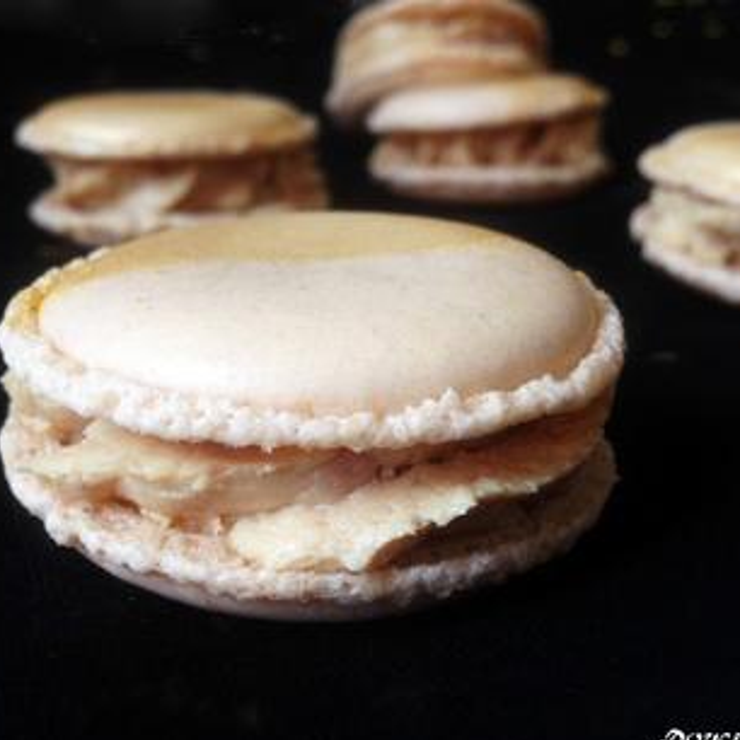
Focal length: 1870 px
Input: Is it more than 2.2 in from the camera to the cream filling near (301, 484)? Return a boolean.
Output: true
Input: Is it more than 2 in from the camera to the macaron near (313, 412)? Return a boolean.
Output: true
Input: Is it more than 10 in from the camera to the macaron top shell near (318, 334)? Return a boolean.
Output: false
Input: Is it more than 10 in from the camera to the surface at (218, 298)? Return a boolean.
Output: false
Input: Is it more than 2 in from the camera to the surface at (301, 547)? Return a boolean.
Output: true
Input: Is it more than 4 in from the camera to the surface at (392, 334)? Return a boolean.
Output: true
